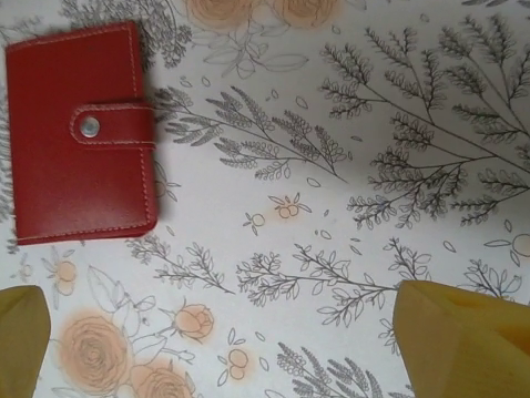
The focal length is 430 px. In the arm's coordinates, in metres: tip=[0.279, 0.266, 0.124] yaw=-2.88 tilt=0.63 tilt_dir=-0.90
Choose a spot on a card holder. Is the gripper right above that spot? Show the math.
Card holder: pixel (83, 145)
Spot straight below the gripper: (286, 246)
Gap right in the picture ≈ -0.093 m
Gap up in the picture ≈ 0.049 m
Picture right, in the arm's axes = (cos(yaw), sin(yaw)) = (cos(-2.88), sin(-2.88)) = (-0.966, -0.259)
Picture up, in the arm's axes = (-sin(yaw), cos(yaw)) = (0.259, -0.966)
Move = gap right × picture right + gap up × picture up = -0.093 × (-0.966, -0.259) + 0.049 × (0.259, -0.966) = (0.103, -0.023) m
New position = tip + move = (0.279, 0.266) + (0.103, -0.023) = (0.382, 0.243) m
Distance to move = √(0.103² + (-0.023)²) = 0.106 m
Lined up (within 0.02 m)? 0.106 ≥ 0.02, so no
